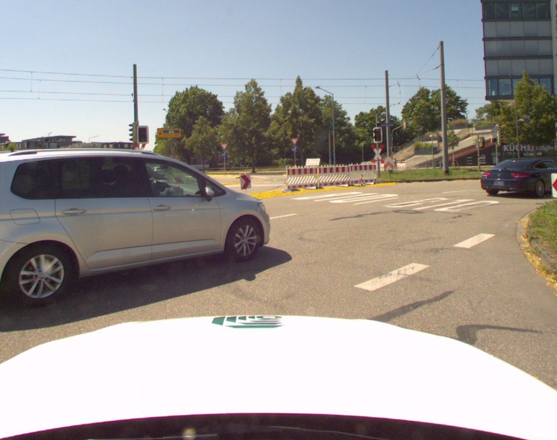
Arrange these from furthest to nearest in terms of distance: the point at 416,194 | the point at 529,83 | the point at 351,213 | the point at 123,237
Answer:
the point at 529,83 → the point at 416,194 → the point at 351,213 → the point at 123,237

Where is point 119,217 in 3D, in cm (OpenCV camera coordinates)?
(-190, -3, 500)

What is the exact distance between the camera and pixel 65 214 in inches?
179

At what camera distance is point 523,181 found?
15.1 metres

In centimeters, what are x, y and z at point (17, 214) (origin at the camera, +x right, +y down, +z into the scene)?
(-267, -5, 418)

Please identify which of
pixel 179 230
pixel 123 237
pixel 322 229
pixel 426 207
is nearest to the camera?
pixel 123 237

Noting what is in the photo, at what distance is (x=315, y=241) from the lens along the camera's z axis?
7.75 meters

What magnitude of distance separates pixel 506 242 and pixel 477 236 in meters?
0.59

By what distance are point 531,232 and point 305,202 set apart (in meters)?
7.13

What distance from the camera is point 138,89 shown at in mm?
30692

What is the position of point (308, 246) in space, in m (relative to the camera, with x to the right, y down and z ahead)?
(0.45, 0.40, 7.37)

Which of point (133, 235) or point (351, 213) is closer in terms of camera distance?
point (133, 235)

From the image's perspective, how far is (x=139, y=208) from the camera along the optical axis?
204 inches

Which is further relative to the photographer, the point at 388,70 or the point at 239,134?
the point at 239,134

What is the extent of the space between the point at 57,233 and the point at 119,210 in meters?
0.74

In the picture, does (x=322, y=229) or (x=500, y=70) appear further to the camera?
(x=500, y=70)

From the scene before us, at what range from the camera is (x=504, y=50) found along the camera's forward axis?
64.8 meters

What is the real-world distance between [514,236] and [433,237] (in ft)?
4.81

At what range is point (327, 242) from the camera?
7761 millimetres

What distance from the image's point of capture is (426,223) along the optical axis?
31.8 ft

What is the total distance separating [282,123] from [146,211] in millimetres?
51763

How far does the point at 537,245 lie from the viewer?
269 inches

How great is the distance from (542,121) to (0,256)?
192ft
